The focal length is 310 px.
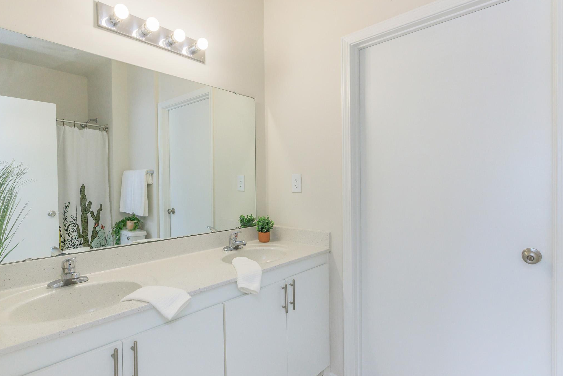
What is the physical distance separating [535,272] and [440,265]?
0.35 meters

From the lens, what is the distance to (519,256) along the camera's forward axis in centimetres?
139

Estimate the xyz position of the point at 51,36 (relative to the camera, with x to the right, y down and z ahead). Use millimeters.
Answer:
(-950, -624, 1231)

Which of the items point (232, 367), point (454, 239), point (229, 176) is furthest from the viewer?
point (229, 176)

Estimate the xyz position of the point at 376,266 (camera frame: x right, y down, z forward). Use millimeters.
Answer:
(522, 437, 1798)

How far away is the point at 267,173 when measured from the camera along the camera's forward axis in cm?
222

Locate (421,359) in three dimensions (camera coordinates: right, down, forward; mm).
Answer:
(701, 865, 1653)

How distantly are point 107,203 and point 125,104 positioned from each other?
484 millimetres

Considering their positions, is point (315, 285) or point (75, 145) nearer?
point (75, 145)

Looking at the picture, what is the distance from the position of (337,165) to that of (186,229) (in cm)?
93

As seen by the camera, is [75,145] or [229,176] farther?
[229,176]

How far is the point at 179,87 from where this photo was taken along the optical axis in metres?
1.70

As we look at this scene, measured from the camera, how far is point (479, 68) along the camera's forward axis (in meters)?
1.45

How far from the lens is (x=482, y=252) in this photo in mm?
1471

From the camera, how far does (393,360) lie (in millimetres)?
1743

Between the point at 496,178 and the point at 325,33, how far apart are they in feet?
3.90

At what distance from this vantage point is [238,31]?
2.04 m

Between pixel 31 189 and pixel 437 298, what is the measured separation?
1.87 metres

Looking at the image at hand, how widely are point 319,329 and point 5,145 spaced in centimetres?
170

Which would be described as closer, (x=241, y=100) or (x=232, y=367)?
(x=232, y=367)

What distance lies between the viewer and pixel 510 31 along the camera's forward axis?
1.38m

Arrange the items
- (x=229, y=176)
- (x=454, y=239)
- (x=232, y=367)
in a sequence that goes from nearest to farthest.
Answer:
(x=232, y=367)
(x=454, y=239)
(x=229, y=176)

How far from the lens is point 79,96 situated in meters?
1.32
